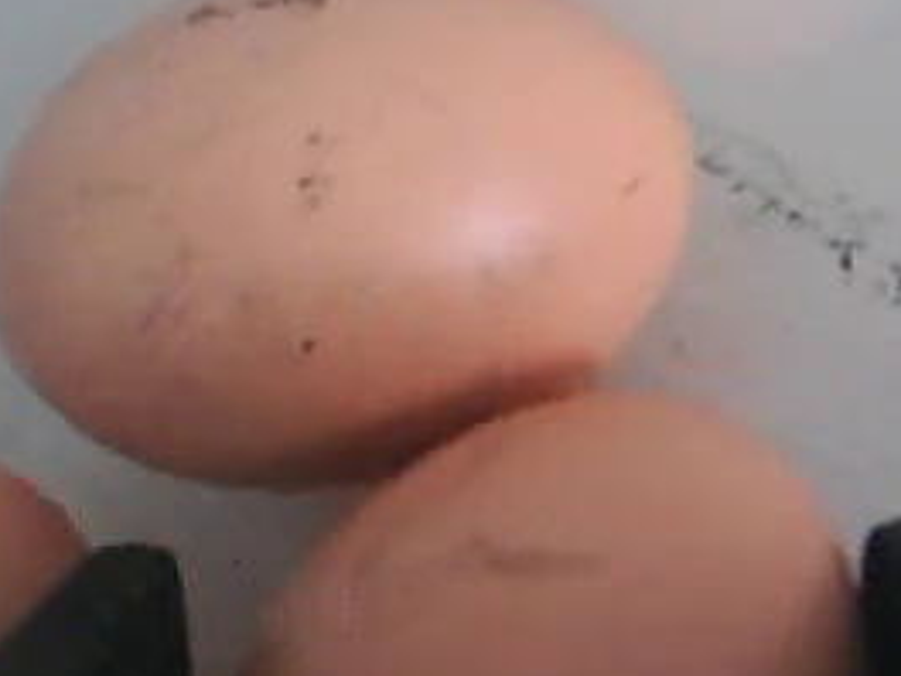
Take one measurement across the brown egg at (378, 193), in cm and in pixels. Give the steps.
Actual size: about 5.2 cm
Edge pixels: (12, 354), (656, 72)
Apparent size = sqrt((656 - 12)^2 + (354 - 72)^2) = 703 px
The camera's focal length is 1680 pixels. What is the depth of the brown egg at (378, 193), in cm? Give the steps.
Depth = focal length * actual size / apparent size = 1680 * 5.2 / 703 = 12.4 cm
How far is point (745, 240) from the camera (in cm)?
15.3
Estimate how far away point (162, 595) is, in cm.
10.9
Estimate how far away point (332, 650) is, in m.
0.104
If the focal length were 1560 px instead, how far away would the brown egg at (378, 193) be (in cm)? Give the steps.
Depth = focal length * actual size / apparent size = 1560 * 5.2 / 703 = 11.5 cm
